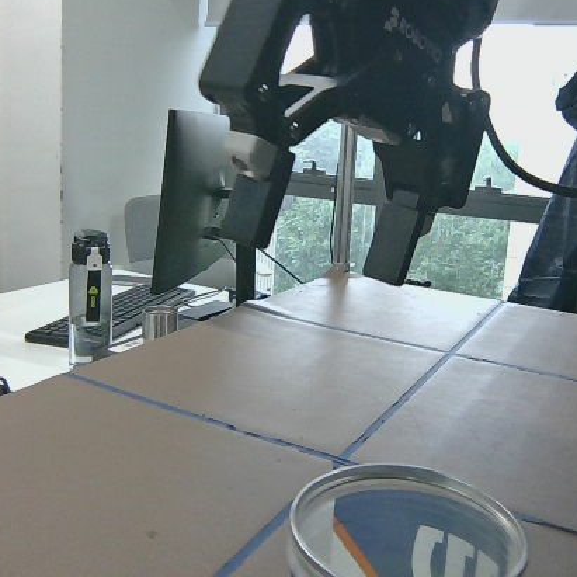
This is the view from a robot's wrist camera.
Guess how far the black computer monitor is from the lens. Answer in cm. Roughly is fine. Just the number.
119
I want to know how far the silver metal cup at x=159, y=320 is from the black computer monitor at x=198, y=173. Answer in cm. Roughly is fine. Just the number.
29
